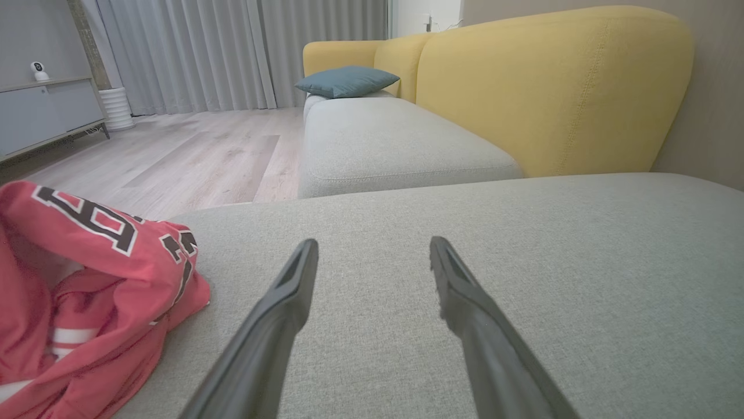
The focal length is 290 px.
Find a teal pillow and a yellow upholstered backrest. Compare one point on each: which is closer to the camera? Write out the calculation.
Teal pillow: at (352, 80), depth ≈ 161.5 cm
Yellow upholstered backrest: at (561, 82), depth ≈ 62.5 cm
Depths: 62.5 < 161.5
Closer to the camera: yellow upholstered backrest
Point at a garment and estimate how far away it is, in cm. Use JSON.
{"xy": [102, 283], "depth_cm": 20.1}
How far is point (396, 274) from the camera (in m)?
0.286
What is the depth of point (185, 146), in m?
2.072
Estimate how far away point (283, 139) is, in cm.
219.3
